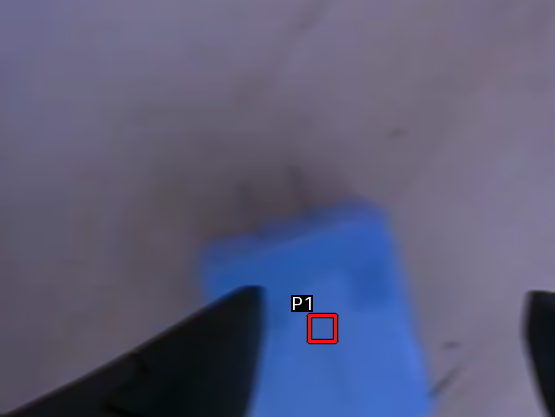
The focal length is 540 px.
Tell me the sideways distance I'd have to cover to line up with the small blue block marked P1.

Left by 1.5 centimetres

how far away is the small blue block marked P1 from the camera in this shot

About 12.5 centimetres

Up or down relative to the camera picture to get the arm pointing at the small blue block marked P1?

Down

